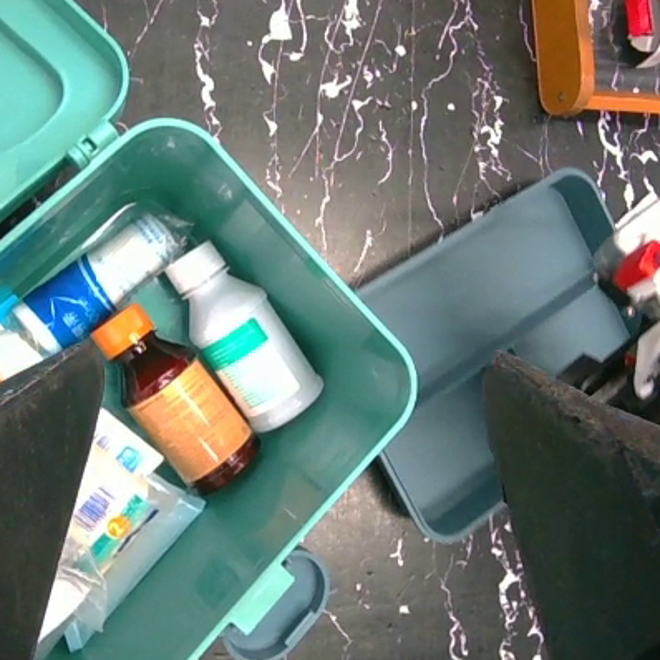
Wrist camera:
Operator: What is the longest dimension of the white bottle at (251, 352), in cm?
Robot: 9.9
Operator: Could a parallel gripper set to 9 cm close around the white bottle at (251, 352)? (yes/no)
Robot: yes
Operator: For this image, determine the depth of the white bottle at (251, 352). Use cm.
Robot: 32.5
